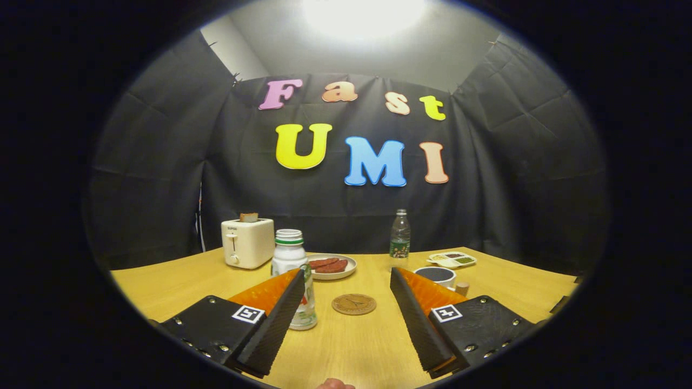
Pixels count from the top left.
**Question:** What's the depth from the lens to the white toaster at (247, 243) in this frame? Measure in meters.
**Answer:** 0.413 meters from the camera.

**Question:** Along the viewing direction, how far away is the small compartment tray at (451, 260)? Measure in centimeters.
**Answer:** The camera is 50.3 centimeters from the small compartment tray at (451, 260).

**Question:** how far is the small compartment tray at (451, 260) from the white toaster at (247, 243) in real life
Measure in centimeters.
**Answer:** Just about 63.9 centimeters.

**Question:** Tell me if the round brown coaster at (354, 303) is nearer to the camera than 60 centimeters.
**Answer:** yes

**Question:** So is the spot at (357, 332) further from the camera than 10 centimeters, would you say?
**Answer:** yes

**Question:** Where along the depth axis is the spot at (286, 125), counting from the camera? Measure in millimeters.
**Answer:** Around 876 millimeters.

